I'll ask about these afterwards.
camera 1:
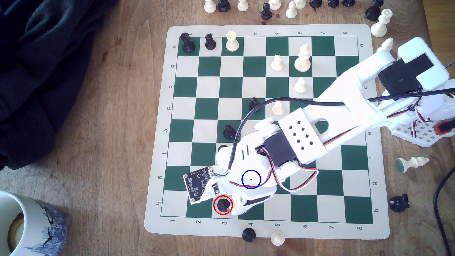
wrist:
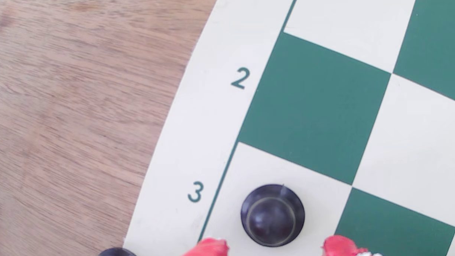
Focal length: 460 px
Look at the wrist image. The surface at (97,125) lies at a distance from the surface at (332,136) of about 7.6cm.
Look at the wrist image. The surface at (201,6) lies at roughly 14.7cm from the camera.
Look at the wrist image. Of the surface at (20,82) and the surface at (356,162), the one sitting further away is the surface at (20,82).
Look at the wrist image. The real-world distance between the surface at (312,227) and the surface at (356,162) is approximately 2.4cm.
